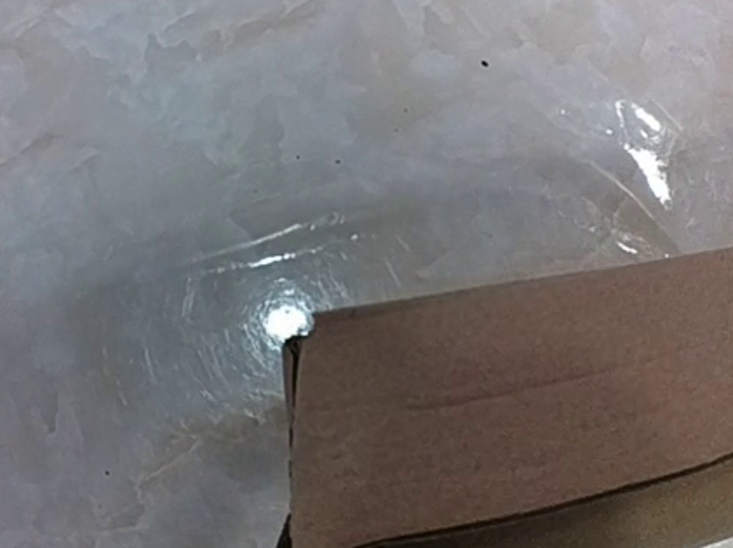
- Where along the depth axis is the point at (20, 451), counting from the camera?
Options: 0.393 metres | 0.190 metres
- 0.190 metres
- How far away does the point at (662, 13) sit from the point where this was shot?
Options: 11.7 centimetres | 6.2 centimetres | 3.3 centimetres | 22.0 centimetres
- 22.0 centimetres
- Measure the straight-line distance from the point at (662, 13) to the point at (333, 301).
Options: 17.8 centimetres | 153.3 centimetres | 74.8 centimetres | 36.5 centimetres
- 17.8 centimetres
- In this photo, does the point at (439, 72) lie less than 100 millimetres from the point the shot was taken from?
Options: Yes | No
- No
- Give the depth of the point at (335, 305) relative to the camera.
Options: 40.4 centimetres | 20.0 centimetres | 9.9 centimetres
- 20.0 centimetres
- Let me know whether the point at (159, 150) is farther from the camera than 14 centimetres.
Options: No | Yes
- Yes
